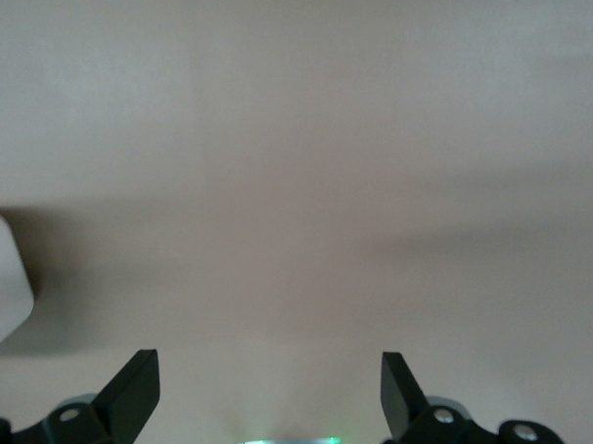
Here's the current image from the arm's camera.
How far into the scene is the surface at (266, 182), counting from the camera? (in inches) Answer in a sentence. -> Along the camera's viewing axis, the surface at (266, 182) is 21.7 in out.
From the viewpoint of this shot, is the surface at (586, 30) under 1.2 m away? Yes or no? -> Yes.
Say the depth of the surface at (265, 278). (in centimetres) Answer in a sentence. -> The surface at (265, 278) sits 59.6 cm from the camera.
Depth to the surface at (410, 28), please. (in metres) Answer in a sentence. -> The z-distance from the camera to the surface at (410, 28) is 0.488 m.
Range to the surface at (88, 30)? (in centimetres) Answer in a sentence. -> In this image, the depth of the surface at (88, 30) is roughly 49.5 cm.
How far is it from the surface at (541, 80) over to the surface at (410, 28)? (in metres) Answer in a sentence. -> The estimated distance from the surface at (410, 28) to the surface at (541, 80) is 0.193 m.
